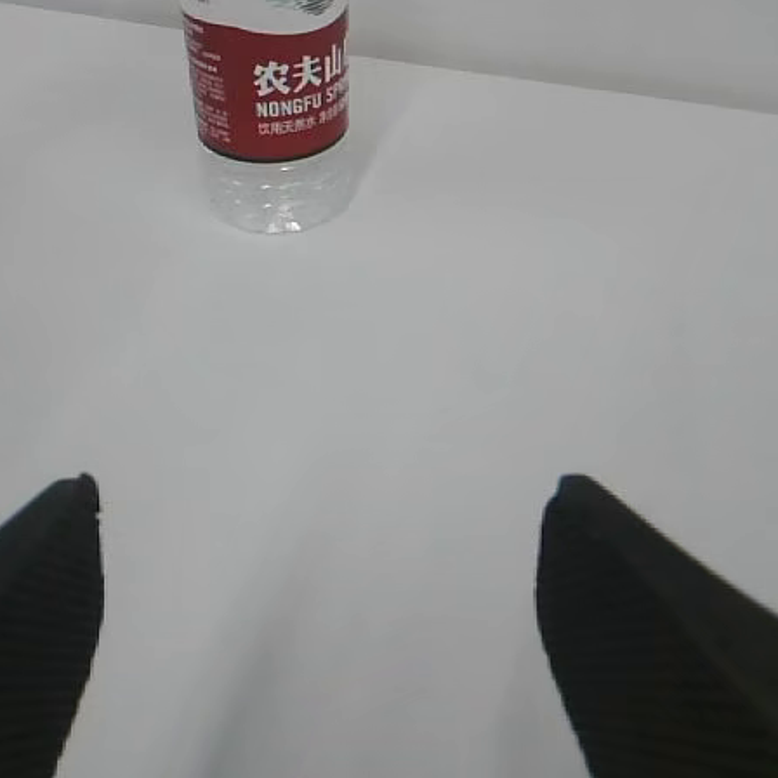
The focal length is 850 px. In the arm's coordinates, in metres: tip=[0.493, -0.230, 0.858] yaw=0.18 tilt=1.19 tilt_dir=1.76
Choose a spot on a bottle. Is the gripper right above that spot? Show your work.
Bottle: at (264, 9)
Going straight down, the gripper lands at: (318, 752)
Error right in the picture ~ -0.014 m
Error up in the picture ~ 0.217 m
Picture right, in the arm's axes = (cos(yaw), sin(yaw)) = (cos(0.18), sin(0.18)) = (0.984, 0.179)
Picture up, in the arm's axes = (-sin(yaw), cos(yaw)) = (-0.179, 0.984)
Move = error right * picture right + error up * picture up = -0.014 * (0.984, 0.179) + 0.217 * (-0.179, 0.984) = (-0.053, 0.211) m
New position = tip + move = (0.493, -0.230) + (-0.053, 0.211) = (0.440, -0.019) m
Length of the move = sqrt((-0.053)**2 + 0.211**2) = 0.218 m
Lined up (within 0.02 m)? 0.218 >= 0.02, so no
